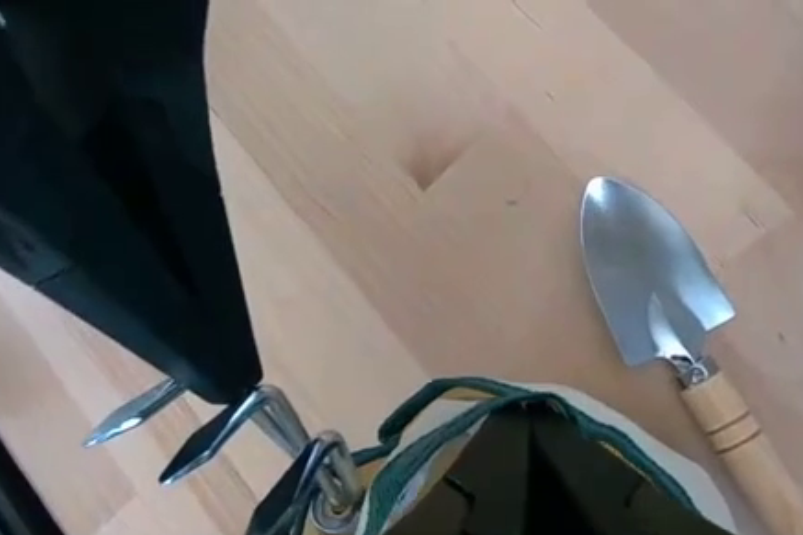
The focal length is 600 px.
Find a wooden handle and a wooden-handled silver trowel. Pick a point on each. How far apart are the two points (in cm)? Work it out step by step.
Wooden handle: pixel (719, 407), depth ≈ 20.3 cm
Wooden-handled silver trowel: pixel (666, 304), depth ≈ 21.7 cm
Offset in the image plane ≈ 3.8 cm
Depth offset = 21.7 - 20.3 = 1.4 cm
Total distance = sqrt(offset in the image plane^2 + depth offset^2) = sqrt(3.8^2 + 1.4^2) = 4.0 cm
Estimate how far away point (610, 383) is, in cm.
22.3
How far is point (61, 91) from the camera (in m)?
0.091
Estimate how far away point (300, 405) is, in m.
0.252
